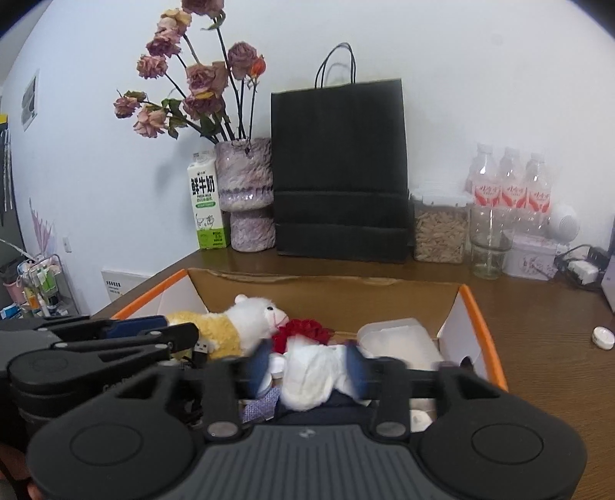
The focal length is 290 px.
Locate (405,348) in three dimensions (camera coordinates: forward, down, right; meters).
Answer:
(0.226, 0.059, 0.081)

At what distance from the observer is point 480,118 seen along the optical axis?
0.431 meters

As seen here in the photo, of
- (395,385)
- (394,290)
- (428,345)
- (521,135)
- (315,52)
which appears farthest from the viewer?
(315,52)

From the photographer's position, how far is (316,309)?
31.3cm

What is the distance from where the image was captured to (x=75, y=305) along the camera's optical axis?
4.436ft

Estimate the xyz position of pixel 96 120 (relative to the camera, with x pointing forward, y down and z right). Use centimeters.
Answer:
(75.1, -60.7, -82.2)

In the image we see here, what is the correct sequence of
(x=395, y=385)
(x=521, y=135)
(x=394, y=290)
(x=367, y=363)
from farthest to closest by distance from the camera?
1. (x=521, y=135)
2. (x=394, y=290)
3. (x=367, y=363)
4. (x=395, y=385)

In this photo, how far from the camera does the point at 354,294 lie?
0.961 feet

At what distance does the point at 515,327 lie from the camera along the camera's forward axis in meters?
0.289

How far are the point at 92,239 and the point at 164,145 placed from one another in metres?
0.677

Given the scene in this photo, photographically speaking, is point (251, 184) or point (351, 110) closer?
point (351, 110)

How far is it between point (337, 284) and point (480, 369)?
167mm

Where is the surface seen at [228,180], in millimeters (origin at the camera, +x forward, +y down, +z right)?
(536, -194, -161)

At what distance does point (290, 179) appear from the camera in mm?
518

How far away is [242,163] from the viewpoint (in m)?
0.521

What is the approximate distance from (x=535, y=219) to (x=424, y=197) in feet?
0.834

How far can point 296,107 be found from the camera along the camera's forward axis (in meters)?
0.461

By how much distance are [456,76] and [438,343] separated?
0.516 m

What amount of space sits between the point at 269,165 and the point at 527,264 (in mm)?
534

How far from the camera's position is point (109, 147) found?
0.780m

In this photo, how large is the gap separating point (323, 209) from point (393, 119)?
208mm

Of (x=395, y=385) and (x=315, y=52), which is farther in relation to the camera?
(x=315, y=52)
